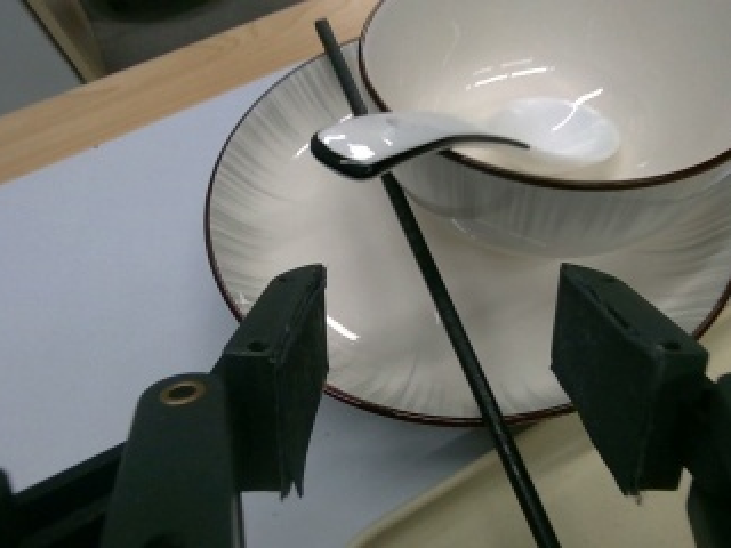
The camera sees the white ceramic spoon at (421,135) at a depth of 10.5 cm.
The camera sees the spot at (572,489) at a depth of 13.6 cm.
The camera sees the spot at (348,329) at a depth of 16.8 cm.
The camera sees the spot at (556,345) at a depth of 9.9 cm.
